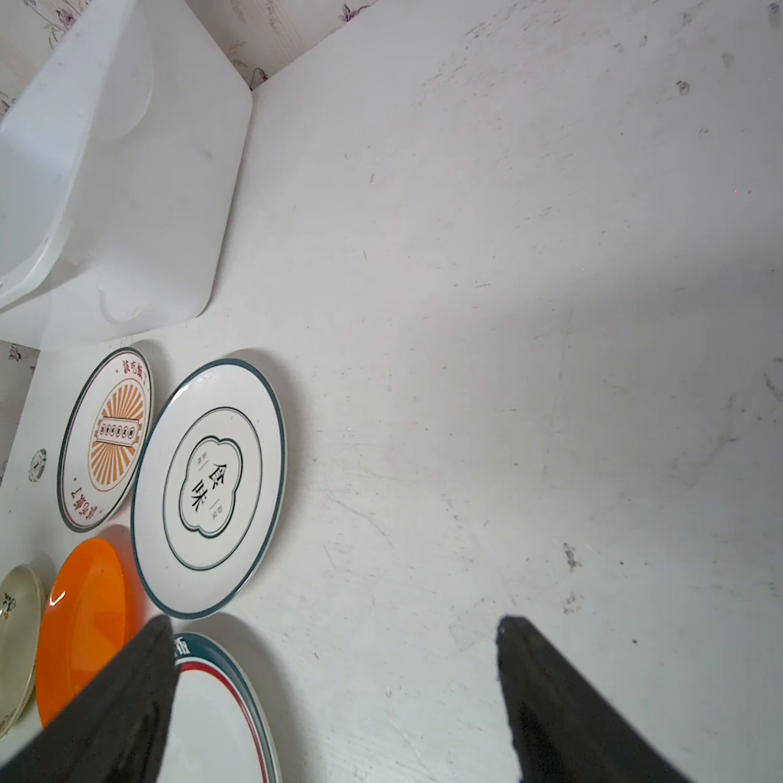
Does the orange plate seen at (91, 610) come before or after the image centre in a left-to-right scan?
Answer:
before
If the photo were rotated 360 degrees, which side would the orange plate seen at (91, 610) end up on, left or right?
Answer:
left
